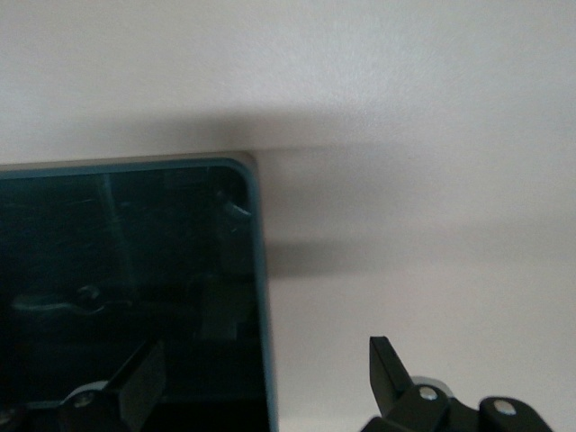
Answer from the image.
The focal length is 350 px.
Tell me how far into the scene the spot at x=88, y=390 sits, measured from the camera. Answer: 108mm
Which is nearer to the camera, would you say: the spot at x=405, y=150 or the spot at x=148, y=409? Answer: the spot at x=148, y=409
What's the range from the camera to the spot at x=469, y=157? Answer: 252mm
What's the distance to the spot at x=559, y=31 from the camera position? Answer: 227mm
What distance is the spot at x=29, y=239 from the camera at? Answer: 272mm
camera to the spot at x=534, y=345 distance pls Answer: 299mm
